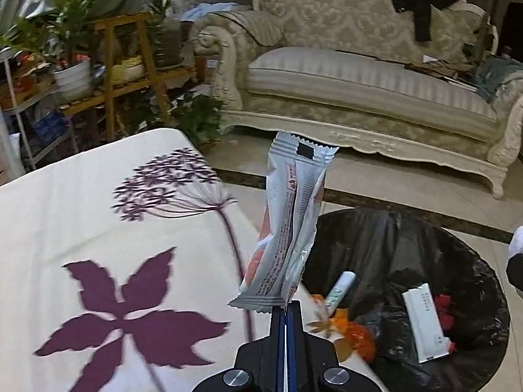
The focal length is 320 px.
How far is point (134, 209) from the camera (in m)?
0.262
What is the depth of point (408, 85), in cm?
125.9
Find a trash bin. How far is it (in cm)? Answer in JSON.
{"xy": [396, 252], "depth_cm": 39.8}
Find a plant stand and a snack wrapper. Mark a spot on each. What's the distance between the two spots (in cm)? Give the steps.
Plant stand: at (153, 79), depth ≈ 104.4 cm
Snack wrapper: at (299, 162), depth ≈ 11.2 cm
Offset in the image plane ≈ 78.7 cm
Depth offset = 104.4 − 11.2 = 93.2 cm
Distance = √(offset in the image plane² + depth offset²) = √(78.7² + 93.2²) = 122.0 cm
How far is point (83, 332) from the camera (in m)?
0.173
